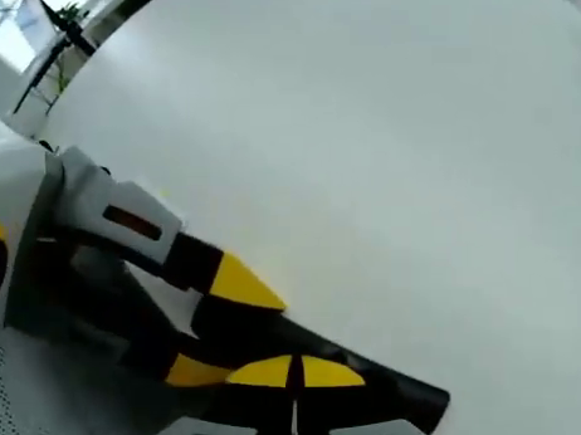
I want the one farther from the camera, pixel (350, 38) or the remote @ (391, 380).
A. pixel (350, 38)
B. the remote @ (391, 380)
A.
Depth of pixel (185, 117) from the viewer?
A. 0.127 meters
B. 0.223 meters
B.
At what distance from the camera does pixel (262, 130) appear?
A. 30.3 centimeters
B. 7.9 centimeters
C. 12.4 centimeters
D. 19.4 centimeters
D.
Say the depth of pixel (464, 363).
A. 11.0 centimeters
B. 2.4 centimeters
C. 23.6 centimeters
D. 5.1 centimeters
A.
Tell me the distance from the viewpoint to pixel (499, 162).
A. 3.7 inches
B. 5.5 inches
B.
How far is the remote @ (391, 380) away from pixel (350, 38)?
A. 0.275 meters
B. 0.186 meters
A.
